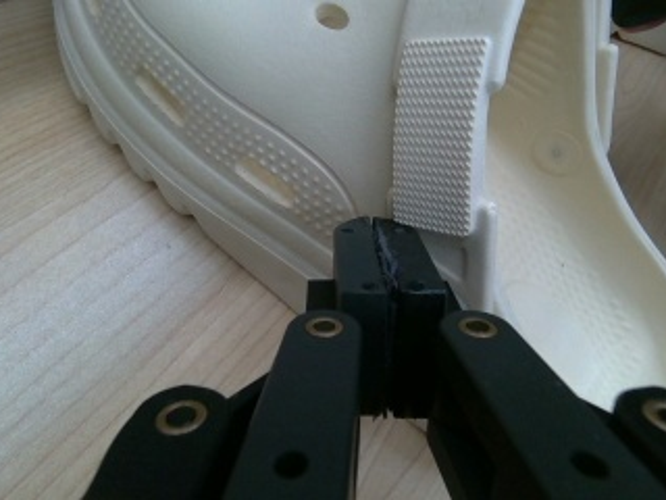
**Question:** The spot at pixel (284,194) and the spot at pixel (130,294): distance, in centimeters? No need to be exact.
**Answer:** 6

**Question:** How far off is the spot at pixel (562,298) from the spot at pixel (171,415), in centimeters? No need to be exact.
**Answer:** 13

**Question:** The spot at pixel (221,453) closer than 3 centimetres to the lens?
**Answer:** No.

**Question:** Quick sanity check: the spot at pixel (171,415) more than 4 centimetres out from the camera?
**Answer:** Yes.

**Question:** Seen from the camera, which is farther off, the spot at pixel (562,298) or the spot at pixel (284,194)?
**Answer:** spot at pixel (562,298)

**Question:** The spot at pixel (130,294) — depth, in centimeters? No need to be exact.
**Answer:** 13

